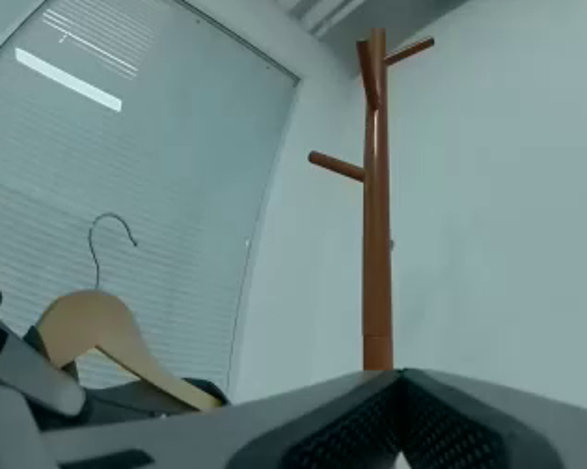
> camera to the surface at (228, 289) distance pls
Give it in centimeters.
91.6
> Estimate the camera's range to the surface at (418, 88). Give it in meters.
0.872
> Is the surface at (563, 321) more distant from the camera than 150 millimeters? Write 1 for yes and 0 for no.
1
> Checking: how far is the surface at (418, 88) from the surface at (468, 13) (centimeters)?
40.8
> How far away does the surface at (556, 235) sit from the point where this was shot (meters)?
0.374
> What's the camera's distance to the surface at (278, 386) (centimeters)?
86.2
